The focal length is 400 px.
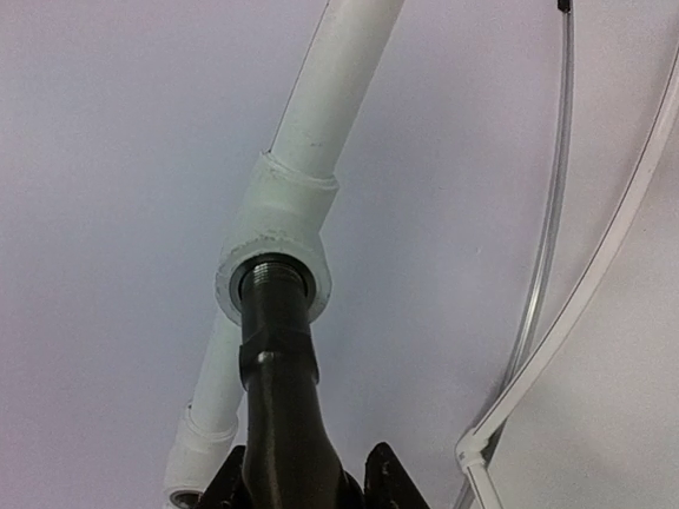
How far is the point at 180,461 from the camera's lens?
0.593 ft

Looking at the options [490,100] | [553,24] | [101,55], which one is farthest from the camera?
[553,24]

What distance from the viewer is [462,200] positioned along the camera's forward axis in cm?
52.2

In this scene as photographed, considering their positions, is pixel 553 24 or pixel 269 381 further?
pixel 553 24

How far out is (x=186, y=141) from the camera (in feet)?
1.414

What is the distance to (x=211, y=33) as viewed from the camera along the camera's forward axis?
1.429ft

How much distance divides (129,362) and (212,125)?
0.972ft

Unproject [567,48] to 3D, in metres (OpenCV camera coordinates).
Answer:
(0.406, -0.358, 0.566)

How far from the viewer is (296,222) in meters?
0.132

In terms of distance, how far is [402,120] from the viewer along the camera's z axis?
49.8cm

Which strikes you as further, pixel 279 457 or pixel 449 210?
pixel 449 210

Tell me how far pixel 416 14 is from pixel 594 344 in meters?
0.496

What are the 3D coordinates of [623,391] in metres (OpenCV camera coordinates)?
(0.296, 0.141, 0.330)

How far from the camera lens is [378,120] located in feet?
1.606

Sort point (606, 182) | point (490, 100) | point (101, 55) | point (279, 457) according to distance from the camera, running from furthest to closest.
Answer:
point (490, 100) → point (606, 182) → point (101, 55) → point (279, 457)

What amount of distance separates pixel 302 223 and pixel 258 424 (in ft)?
0.239

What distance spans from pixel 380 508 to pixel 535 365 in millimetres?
468

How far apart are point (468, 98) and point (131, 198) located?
1.529 feet

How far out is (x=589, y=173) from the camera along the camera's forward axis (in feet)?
1.530

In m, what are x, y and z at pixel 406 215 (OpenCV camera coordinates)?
(0.084, -0.049, 0.499)

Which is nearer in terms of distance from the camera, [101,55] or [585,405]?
[585,405]

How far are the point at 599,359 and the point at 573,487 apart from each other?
144mm

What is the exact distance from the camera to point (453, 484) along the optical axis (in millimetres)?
528
